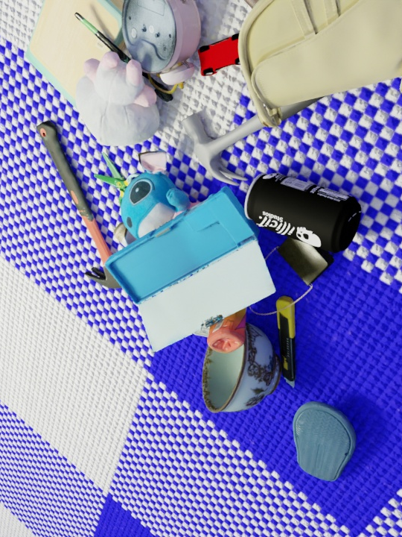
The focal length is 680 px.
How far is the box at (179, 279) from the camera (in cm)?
104.7
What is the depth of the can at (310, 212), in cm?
94.9
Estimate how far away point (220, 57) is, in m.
0.931
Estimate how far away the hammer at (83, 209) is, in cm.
126.3
